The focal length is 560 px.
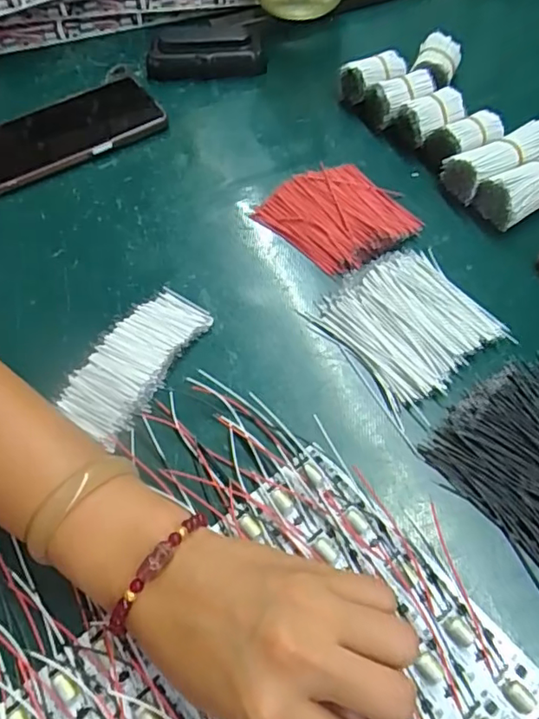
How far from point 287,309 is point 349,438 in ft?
0.327

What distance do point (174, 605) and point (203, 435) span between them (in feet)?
0.377

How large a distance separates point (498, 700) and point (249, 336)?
23.8 cm

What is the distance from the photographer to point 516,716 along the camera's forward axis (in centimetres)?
25.6

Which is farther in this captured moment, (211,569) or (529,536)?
(529,536)

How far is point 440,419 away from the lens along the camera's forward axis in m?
0.331

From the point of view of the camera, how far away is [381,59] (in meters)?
0.464

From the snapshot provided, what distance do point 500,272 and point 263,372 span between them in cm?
18.3

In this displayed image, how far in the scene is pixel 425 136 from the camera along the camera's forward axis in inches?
17.11

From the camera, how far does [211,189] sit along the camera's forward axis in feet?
1.442

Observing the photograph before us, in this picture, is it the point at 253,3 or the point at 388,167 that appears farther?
the point at 253,3

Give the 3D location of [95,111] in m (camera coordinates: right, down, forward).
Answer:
(-0.194, -0.277, 0.624)

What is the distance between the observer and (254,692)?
0.662 ft

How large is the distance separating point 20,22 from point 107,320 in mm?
353

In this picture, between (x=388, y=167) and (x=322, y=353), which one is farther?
(x=388, y=167)

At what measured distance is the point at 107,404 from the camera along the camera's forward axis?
33.7 cm

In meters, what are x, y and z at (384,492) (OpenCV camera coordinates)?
(0.064, 0.074, 0.312)

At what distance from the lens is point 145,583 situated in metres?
0.241

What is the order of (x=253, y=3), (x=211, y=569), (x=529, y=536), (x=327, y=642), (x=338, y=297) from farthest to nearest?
(x=253, y=3) → (x=338, y=297) → (x=529, y=536) → (x=211, y=569) → (x=327, y=642)

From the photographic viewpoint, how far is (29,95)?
1.636ft

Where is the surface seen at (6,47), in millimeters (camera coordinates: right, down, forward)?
(-256, -304, 545)

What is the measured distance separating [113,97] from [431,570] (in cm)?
56.6

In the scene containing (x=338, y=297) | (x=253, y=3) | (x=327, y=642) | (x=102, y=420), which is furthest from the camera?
(x=253, y=3)
